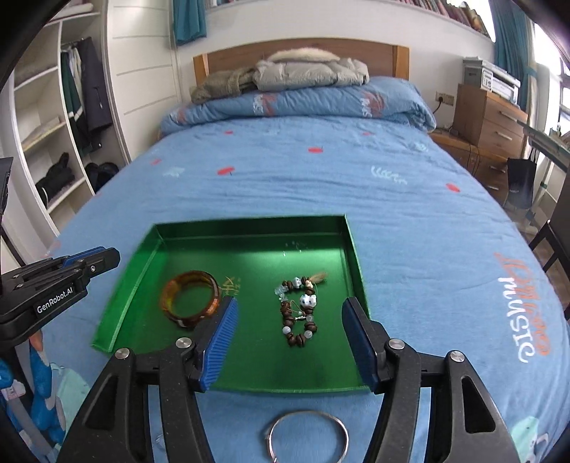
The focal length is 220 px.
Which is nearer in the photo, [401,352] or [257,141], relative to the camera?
[401,352]

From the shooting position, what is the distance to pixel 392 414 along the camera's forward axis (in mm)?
43

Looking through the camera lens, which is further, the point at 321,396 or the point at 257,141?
the point at 257,141

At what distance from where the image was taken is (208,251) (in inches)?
11.76

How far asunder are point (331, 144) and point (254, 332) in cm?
59.3

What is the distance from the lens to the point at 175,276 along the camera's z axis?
246 mm

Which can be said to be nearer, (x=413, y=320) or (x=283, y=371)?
(x=283, y=371)

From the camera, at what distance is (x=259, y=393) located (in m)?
0.148

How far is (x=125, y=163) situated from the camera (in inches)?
43.29

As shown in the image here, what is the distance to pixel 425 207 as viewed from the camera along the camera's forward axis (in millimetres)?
360

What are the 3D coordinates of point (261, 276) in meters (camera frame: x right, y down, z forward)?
(-0.035, 0.041, 0.263)

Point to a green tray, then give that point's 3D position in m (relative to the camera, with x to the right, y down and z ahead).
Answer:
(143,264), at (-0.219, 0.031, 0.272)

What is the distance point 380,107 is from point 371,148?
52.5 centimetres

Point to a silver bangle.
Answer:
(308,440)

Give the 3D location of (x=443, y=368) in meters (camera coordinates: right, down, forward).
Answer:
(0.061, 0.050, 0.061)

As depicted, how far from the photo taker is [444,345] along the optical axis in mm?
175

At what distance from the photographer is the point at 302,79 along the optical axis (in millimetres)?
856

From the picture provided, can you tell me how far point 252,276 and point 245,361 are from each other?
0.106m

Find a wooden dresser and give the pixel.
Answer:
[490, 118]

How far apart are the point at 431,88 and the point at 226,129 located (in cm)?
148.9

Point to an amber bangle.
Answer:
[191, 299]
